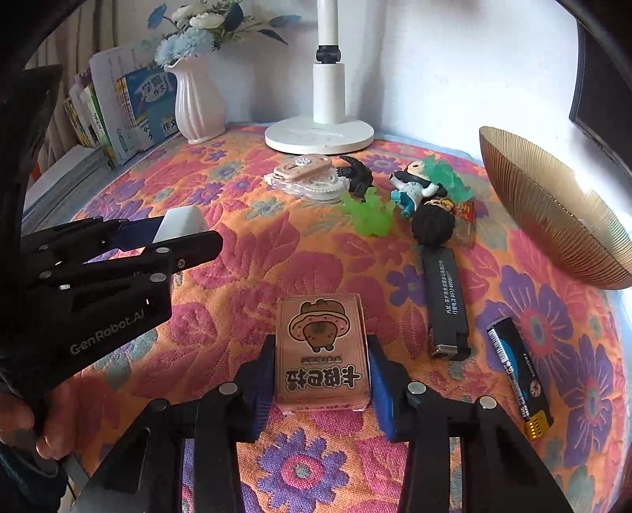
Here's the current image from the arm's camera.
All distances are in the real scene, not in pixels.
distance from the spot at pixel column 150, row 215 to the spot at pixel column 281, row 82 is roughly 35.1 centimetres
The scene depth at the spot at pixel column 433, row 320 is 12.4 centimetres.
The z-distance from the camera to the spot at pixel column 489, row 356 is 11.5 centimetres.
